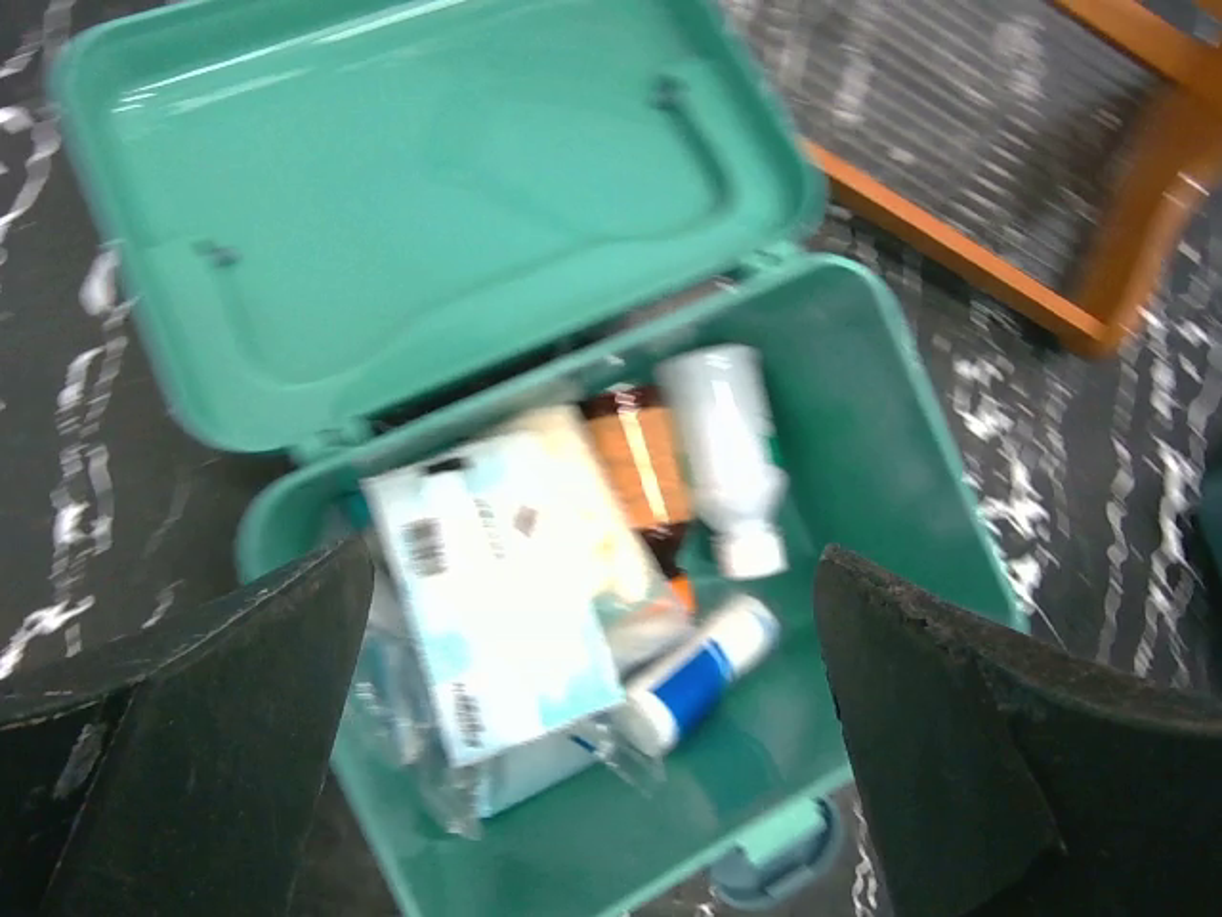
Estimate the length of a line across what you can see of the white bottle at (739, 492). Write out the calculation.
Real span ~ 10.0 cm
Edges: (704, 351), (761, 577)
Span in the image = sqrt((761 - 704)**2 + (577 - 351)**2) = 233 px
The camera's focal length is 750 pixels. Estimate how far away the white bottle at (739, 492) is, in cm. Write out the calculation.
Distance from the camera = focal length * real span / span in the image = 750 * 10.0 / 233 = 32.2 cm
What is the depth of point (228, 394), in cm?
22.1
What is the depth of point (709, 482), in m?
0.32
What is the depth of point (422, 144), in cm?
26.5
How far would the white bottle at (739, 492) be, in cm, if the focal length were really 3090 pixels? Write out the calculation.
Distance from the camera = focal length * real span / span in the image = 3090 * 10.0 / 233 = 132.6 cm
